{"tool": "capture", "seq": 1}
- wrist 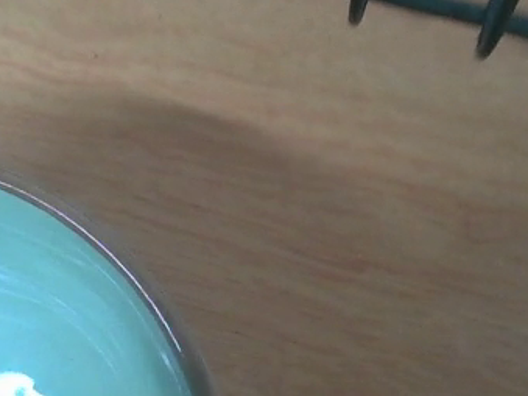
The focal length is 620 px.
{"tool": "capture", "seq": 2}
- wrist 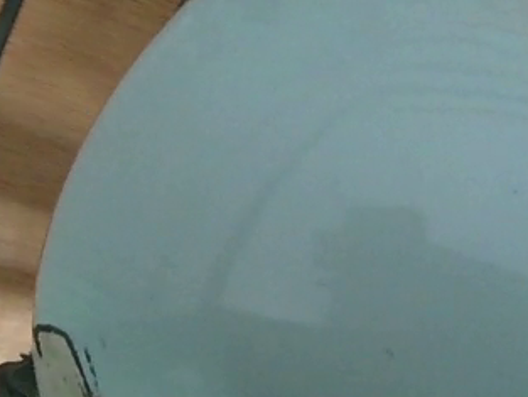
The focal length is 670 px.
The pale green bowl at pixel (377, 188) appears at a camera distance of 7.5 centimeters.
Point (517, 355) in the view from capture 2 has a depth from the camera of 7.7 centimeters.
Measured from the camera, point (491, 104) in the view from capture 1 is 15.9 centimeters away.
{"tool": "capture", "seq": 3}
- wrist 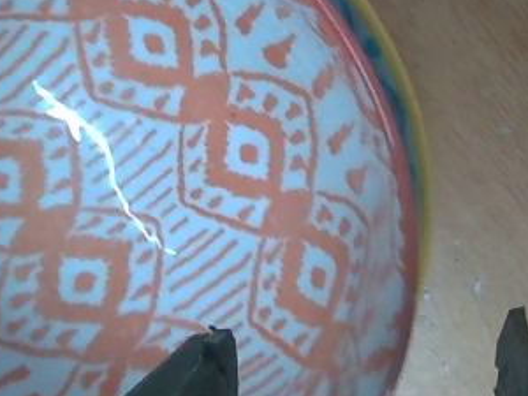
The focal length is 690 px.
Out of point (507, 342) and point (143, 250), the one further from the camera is point (143, 250).
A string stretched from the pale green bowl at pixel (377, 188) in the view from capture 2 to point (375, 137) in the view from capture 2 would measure 0.6 centimeters.
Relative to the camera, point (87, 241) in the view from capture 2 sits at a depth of 8.1 centimeters.
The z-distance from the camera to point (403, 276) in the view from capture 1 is 15.5 centimeters.
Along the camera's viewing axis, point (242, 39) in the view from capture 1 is 16.3 centimeters out.
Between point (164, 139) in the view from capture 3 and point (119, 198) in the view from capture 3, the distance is 1.8 centimeters.
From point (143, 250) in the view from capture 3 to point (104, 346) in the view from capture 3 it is 2.2 centimeters.
